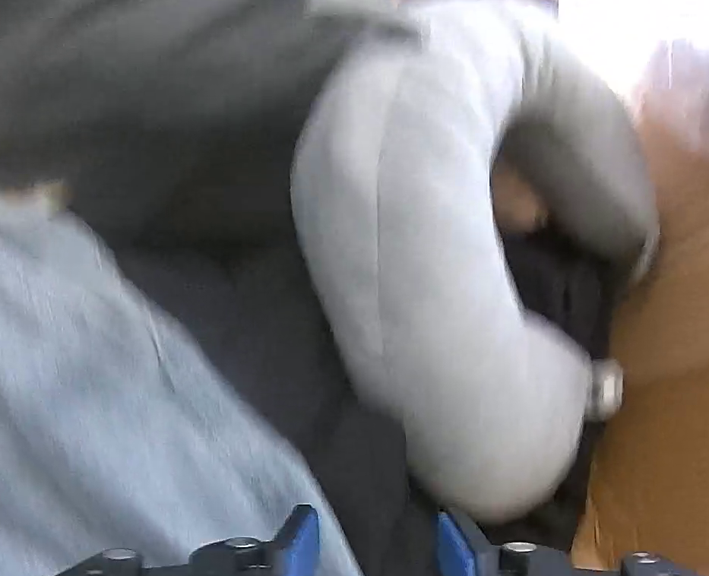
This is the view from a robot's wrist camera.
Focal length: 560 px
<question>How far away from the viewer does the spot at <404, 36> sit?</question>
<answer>Around 9.8 inches.</answer>
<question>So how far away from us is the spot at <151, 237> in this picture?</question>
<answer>Around 11.0 inches.</answer>
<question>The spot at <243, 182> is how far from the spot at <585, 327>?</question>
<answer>Around 9.4 inches.</answer>
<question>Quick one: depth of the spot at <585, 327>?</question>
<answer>Around 14.4 inches.</answer>
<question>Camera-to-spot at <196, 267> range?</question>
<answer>Around 11.0 inches.</answer>
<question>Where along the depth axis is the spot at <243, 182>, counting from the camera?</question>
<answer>Around 11.3 inches.</answer>
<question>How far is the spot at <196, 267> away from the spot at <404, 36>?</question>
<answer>Around 5.9 inches.</answer>
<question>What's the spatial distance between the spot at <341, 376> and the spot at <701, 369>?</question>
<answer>Around 9.1 inches.</answer>
